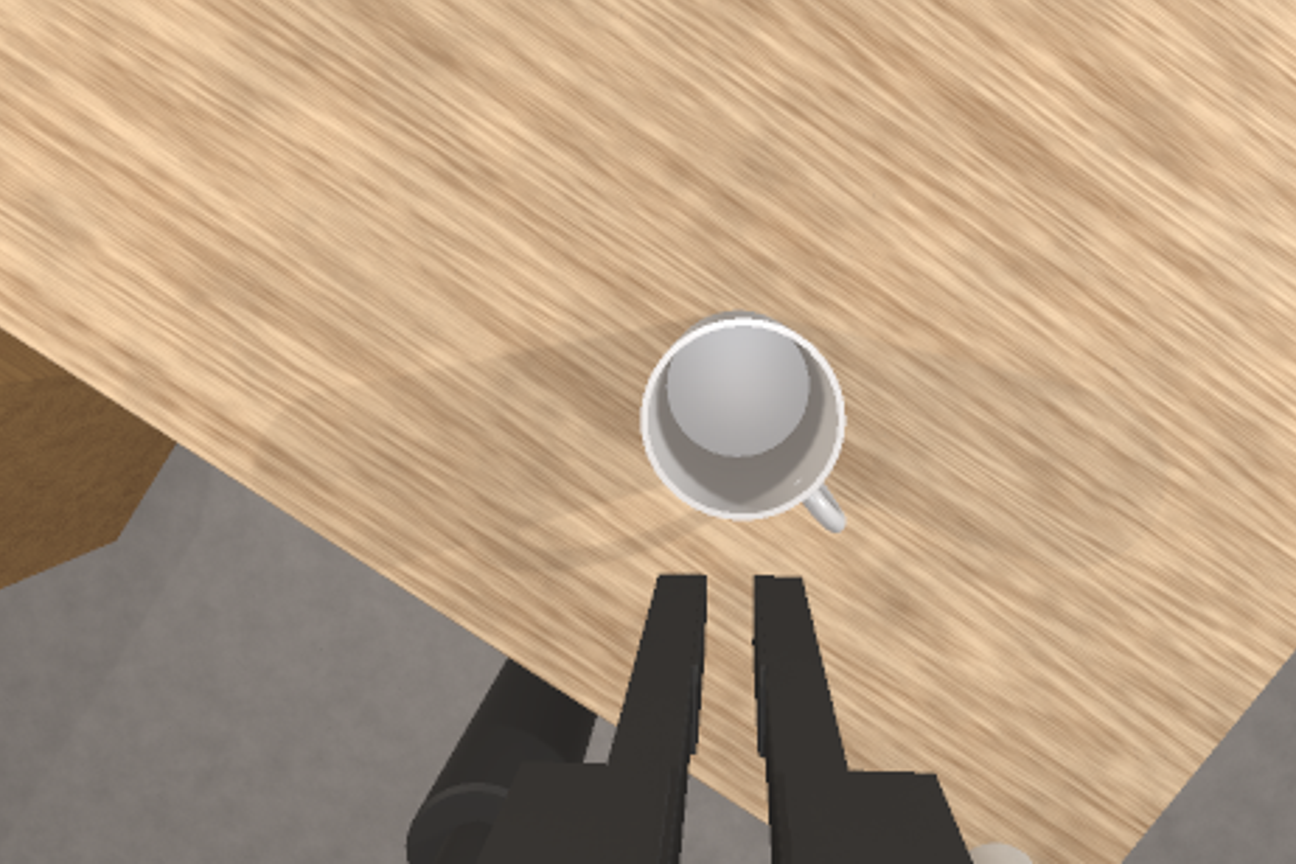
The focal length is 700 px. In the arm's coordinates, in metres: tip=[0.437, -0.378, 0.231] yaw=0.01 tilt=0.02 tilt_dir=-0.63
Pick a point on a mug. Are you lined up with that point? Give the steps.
Mug: at (744, 419)
Spot straight below the gripper: (726, 414)
Offset right in the picture ≈ 0.011 m
Offset up in the picture ≈ -0.002 m
Picture right, in the arm's axes = (cos(yaw), sin(yaw)) = (cos(0.01), sin(0.01)) = (1.000, 0.010)
Picture up, in the arm's axes = (-sin(yaw), cos(yaw)) = (-0.010, 1.000)
Move = offset right · picture right + offset up · picture up = 0.011 · (1.000, 0.010) + (-0.002) · (-0.010, 1.000) = (0.011, -0.002) m
Target = tip + move = (0.437, -0.378) + (0.011, -0.002) = (0.448, -0.380) m
Length of the move = √(0.011² + (-0.002)²) = 0.011 m
Lined up (within 0.02 m)? 0.011 < 0.02, so yes
